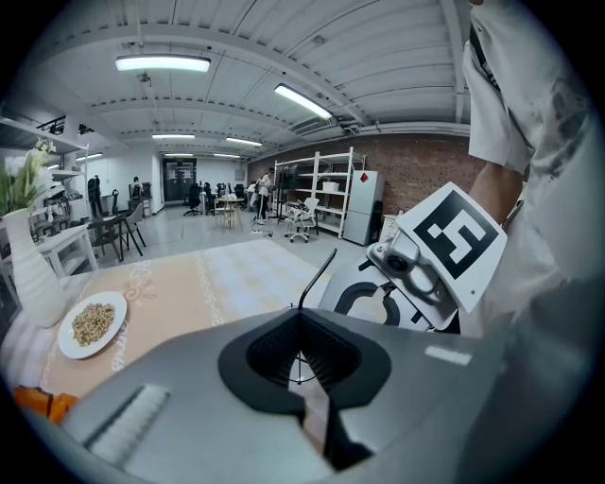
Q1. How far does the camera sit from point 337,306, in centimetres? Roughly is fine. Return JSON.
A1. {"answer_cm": 13}

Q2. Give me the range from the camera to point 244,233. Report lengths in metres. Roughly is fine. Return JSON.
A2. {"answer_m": 3.09}

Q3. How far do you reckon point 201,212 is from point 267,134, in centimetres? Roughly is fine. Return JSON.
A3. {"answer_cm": 345}

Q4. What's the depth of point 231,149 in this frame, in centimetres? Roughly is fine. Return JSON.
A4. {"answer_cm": 489}

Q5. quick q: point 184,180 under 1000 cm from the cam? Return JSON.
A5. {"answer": true}

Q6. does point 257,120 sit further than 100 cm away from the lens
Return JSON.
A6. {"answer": true}

